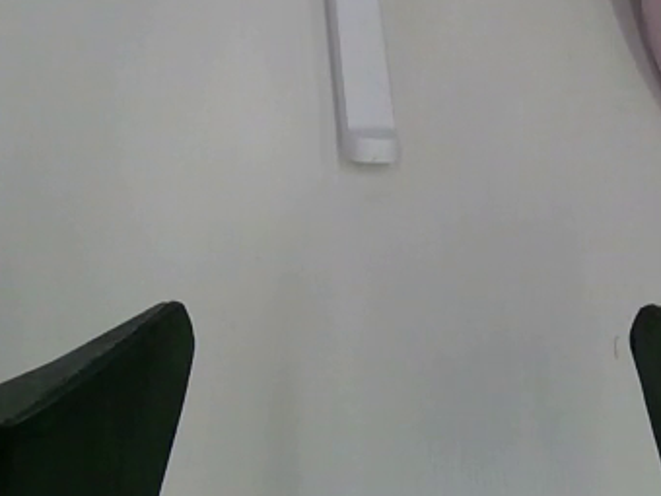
Is the separation between pixel column 104, row 86 and the camera under 30 centimetres? Answer yes or no. Answer: No.
Taking depth into account, what's the distance between pixel column 8, row 170 and pixel column 4, row 78? Round it. Don't use digits. Answer: Six centimetres.
Estimate how far from the lens pixel column 479, row 460 is. Round it. Don't use digits. Answer: Forty centimetres.
From this vantage point, how far off is pixel column 8, row 170? Round it. Don't use digits. Answer: Forty-four centimetres.
Distance from camera to pixel column 150, row 316: does it exceed 30 centimetres? Answer yes or no. Answer: No.
What is the depth value of pixel column 504, row 327? Round it. Don't use digits. Answer: Forty-three centimetres.
Give me the range from the camera to pixel column 560, row 170. Round it. Don't use digits. Answer: Forty-seven centimetres.
Can you tell how far pixel column 4, row 78 is from the camera? Round it. Don't use digits. Answer: Forty-seven centimetres.
